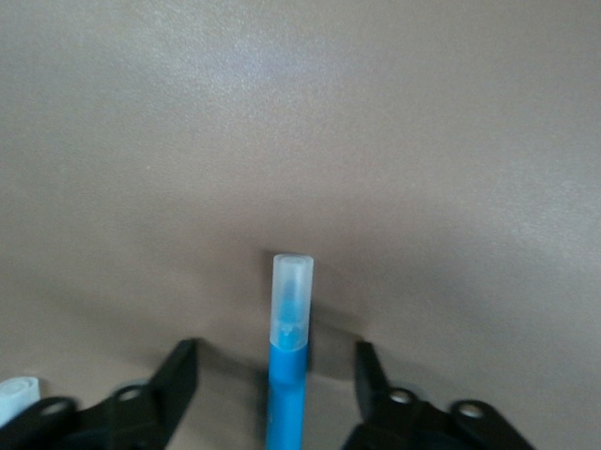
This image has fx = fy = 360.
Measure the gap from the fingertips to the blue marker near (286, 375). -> 0.019 meters in a straight line.
